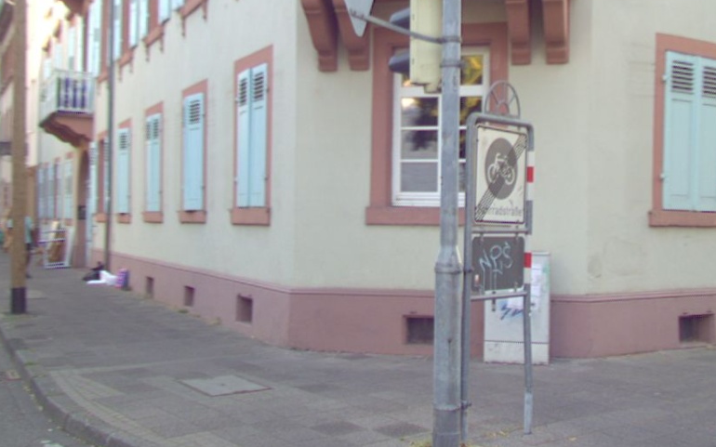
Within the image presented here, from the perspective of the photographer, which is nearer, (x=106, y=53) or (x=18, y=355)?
(x=18, y=355)

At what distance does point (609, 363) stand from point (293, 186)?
3.58m

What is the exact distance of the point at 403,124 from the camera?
378 inches

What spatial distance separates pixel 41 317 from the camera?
43.7 ft

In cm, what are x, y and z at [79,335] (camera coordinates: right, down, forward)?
(-342, 133, 1138)

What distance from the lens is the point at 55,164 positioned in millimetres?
28185

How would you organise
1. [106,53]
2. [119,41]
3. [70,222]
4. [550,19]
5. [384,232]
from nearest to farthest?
[550,19] < [384,232] < [119,41] < [106,53] < [70,222]

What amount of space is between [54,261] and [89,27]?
7.12 m

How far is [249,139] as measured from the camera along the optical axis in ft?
36.1

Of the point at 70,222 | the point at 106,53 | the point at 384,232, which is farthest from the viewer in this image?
the point at 70,222

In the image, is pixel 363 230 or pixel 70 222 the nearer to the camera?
pixel 363 230

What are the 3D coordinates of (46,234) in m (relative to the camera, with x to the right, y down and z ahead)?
(-8.55, 0.29, 25.42)

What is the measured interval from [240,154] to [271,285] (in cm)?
191

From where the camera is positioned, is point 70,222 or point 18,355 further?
point 70,222

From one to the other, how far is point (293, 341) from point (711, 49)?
212 inches

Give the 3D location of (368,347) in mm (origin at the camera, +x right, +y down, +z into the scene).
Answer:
(102, 1216, 9381)

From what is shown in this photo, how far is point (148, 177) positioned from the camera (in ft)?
52.5

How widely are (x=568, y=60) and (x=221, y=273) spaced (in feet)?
17.5

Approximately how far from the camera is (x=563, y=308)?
351 inches

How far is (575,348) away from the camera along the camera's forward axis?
892 cm

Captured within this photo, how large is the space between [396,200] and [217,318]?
11.7 ft

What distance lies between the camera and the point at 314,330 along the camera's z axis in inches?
376

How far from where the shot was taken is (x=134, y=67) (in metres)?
17.4
